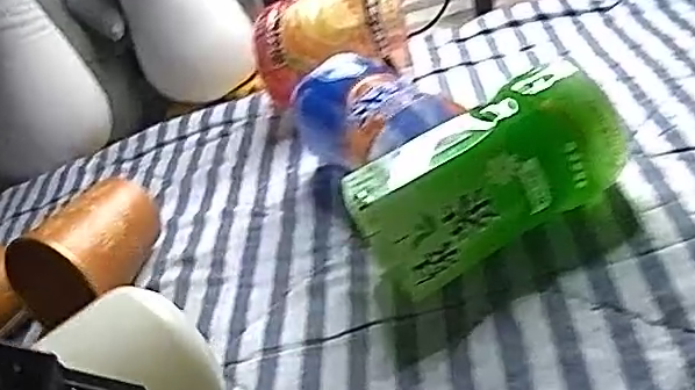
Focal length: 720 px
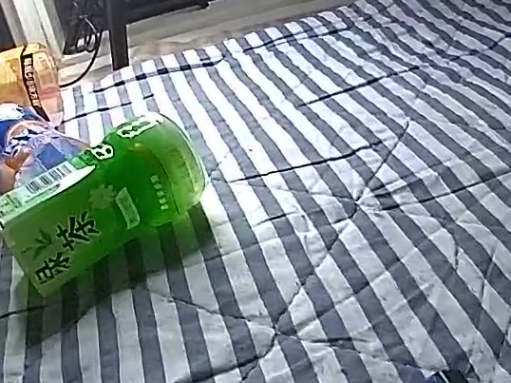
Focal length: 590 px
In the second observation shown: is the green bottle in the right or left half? left
